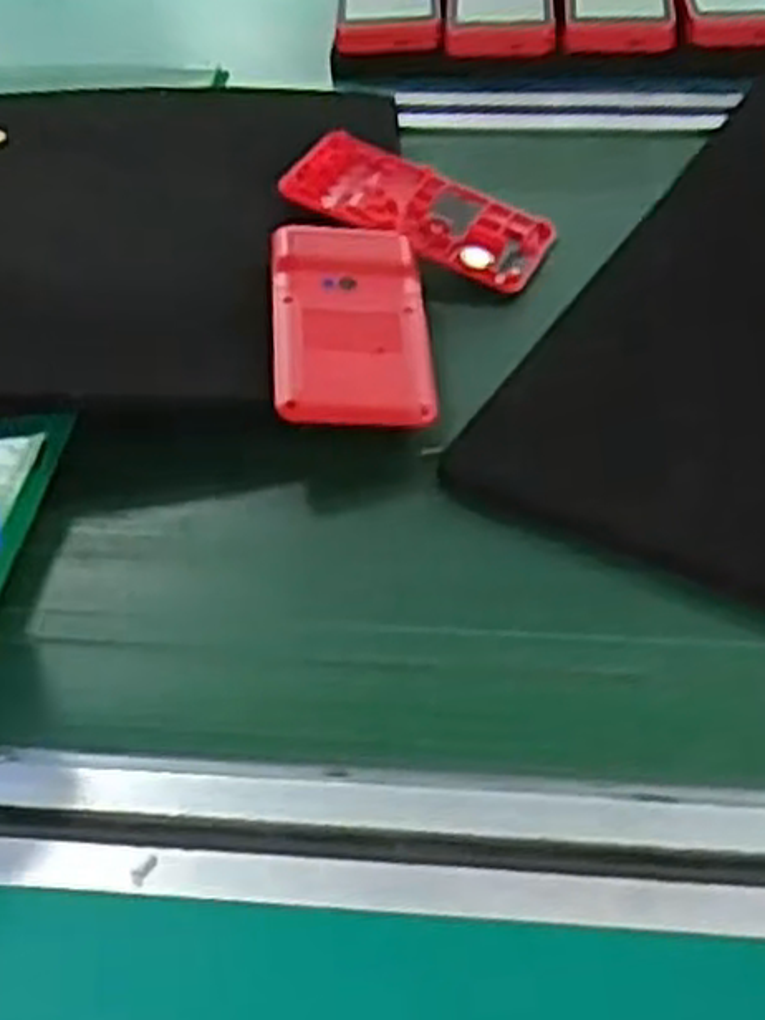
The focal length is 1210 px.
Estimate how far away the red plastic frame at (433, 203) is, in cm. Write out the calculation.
Edges: (298, 159), (542, 264)
True size ≈ 12.3 cm
Size in the image = √((542 − 298)² + (264 − 159)²) = 266 px
Depth = focal length × true size / size in the image = 1210 × 12.3 / 266 = 56.0 cm
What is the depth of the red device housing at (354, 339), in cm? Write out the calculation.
Edges: (354, 229), (354, 426)
True size ≈ 8.0 cm
Size in the image = 426 − 229 = 197 px
Depth = focal length × true size / size in the image = 1210 × 8.0 / 197 = 49.1 cm
